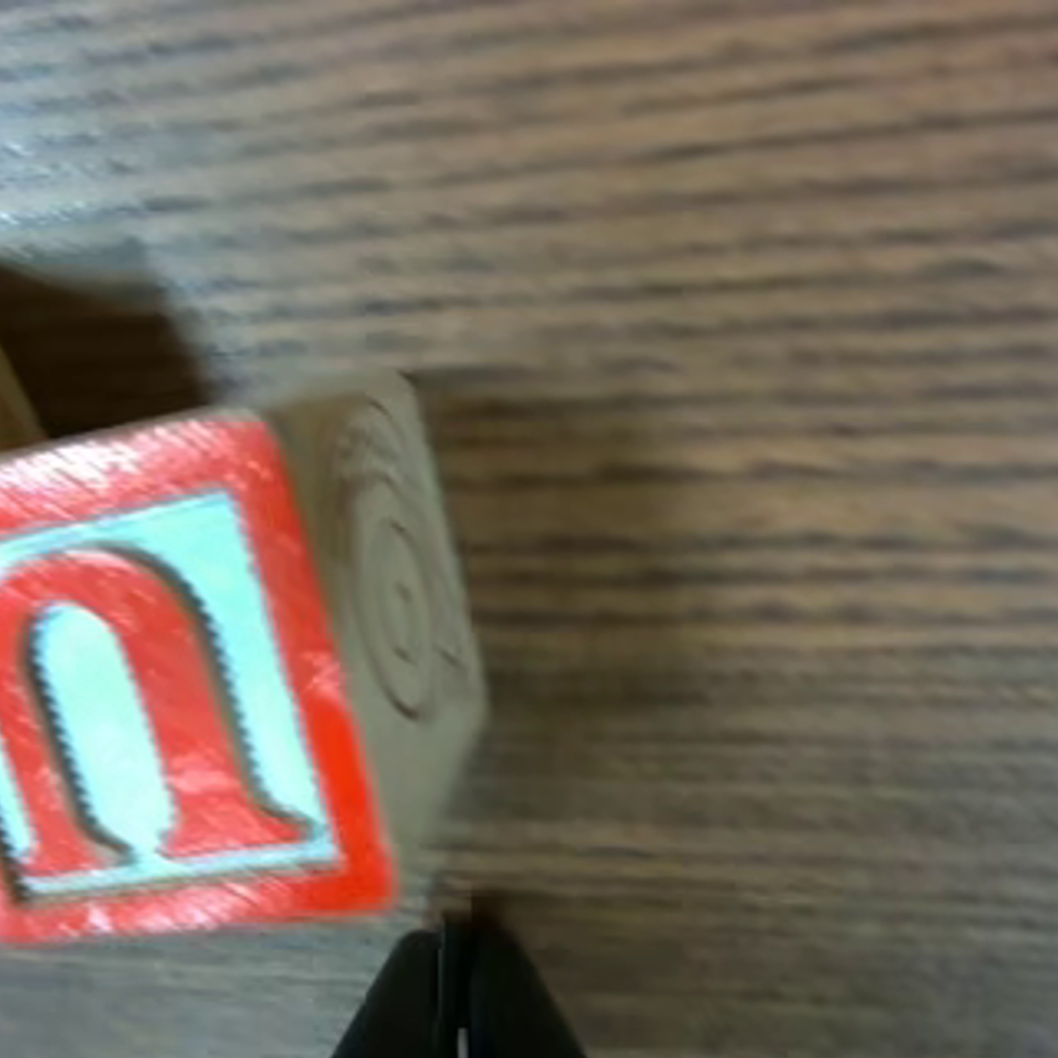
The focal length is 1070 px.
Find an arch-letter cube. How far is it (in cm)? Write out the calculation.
Pixel: (159, 624)
Opposite edges: (113, 431), (225, 923)
Size in the image = sqrt((225 - 113)^2 + (923 - 431)^2) = 505 px
Physical size: about 3.0 cm
Depth = focal length * physical size / size in the image = 1070 * 3.0 / 505 = 6.4 cm
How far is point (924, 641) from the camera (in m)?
0.08
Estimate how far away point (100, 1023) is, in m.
0.11
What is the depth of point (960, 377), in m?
0.08
